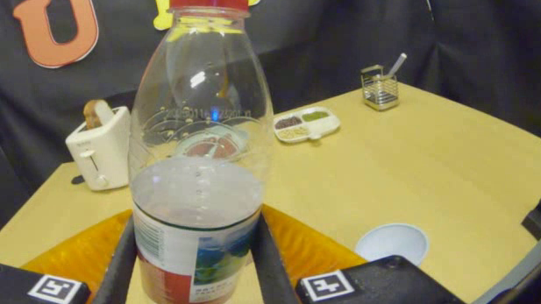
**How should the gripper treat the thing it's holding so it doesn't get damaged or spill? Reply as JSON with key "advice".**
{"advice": "Grip the plastic bottle firmly without crushing it, and keep it upright."}

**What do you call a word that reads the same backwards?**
A palindrome

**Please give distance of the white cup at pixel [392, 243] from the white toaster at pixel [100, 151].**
Between the white cup at pixel [392, 243] and the white toaster at pixel [100, 151], the distance is 562 mm.

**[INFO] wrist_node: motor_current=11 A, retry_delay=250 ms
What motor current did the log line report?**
The log line reported a motor current of 11 A.

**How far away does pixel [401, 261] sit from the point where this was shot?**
The depth at pixel [401, 261] is 91 mm.

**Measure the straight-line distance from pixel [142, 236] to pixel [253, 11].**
The real-world distance between pixel [142, 236] and pixel [253, 11] is approximately 848 mm.

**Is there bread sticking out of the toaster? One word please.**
Yes

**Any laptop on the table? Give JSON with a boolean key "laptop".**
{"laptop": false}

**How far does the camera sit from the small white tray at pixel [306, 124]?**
The z-distance from the camera to the small white tray at pixel [306, 124] is 670 mm.

